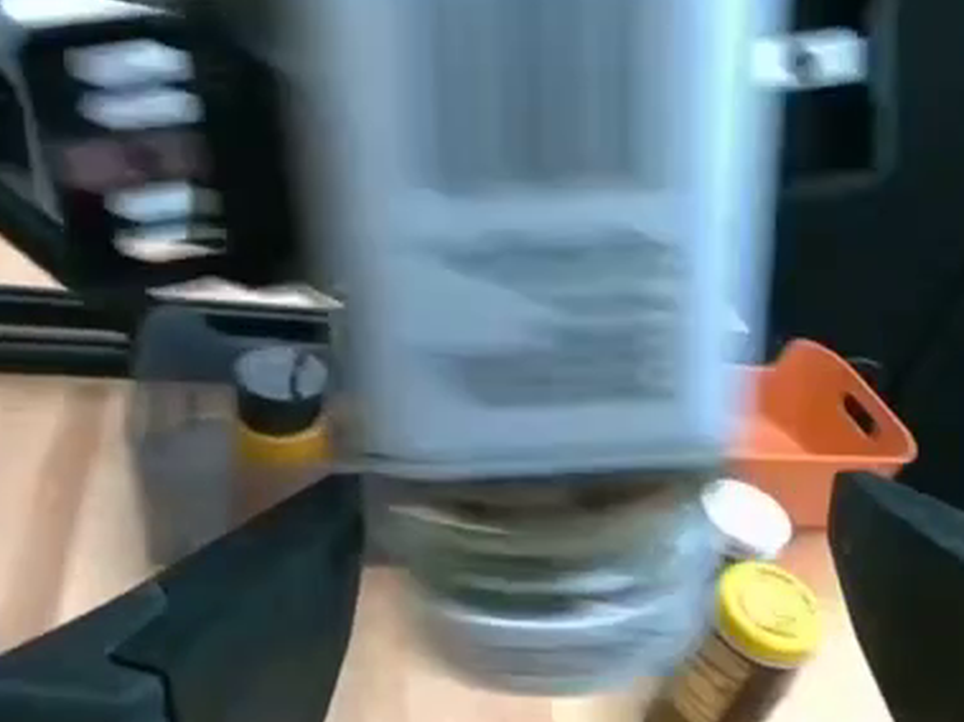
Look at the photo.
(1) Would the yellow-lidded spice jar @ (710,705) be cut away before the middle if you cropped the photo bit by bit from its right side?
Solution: yes
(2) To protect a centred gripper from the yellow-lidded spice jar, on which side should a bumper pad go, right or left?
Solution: right
